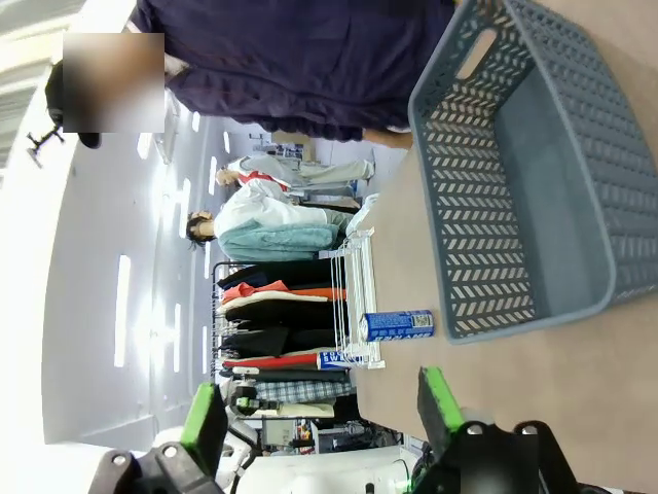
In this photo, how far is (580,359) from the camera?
323mm

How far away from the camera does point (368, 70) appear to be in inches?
26.34

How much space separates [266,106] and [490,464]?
0.79 metres

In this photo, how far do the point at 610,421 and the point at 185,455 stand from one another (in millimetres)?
380

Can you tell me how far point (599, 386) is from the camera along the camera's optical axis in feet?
0.94

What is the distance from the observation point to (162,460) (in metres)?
0.08

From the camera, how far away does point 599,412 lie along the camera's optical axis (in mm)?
281

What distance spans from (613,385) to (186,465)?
374mm

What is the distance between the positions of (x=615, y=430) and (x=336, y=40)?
73.3 centimetres

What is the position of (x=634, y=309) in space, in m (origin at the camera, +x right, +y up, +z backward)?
(0.285, -0.046, -0.256)

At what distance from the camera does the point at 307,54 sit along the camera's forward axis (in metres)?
0.65

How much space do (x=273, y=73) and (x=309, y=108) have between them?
4.50 inches

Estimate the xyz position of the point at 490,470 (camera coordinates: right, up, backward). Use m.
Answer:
(0.042, -0.053, -0.078)

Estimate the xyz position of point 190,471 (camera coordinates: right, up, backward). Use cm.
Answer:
(-3.3, -5.3, -7.8)

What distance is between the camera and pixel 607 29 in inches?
9.57

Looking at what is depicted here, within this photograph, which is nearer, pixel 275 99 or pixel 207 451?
pixel 207 451

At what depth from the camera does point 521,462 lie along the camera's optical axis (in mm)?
77

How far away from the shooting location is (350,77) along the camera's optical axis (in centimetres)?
68.6
